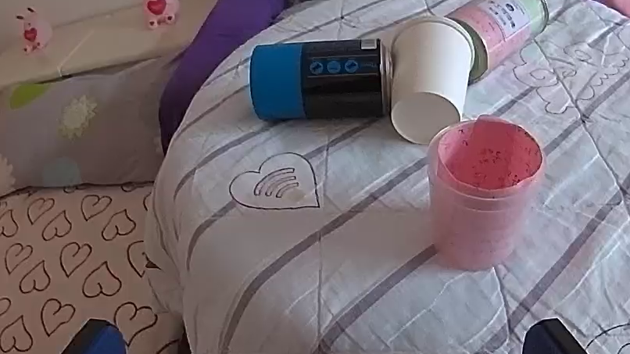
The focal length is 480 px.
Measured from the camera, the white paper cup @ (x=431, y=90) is 336 millimeters away.
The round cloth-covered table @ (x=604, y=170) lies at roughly 319 millimeters from the camera.
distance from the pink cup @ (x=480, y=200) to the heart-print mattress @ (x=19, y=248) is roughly 1099 millimeters
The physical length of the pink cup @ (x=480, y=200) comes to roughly 91 millimeters.
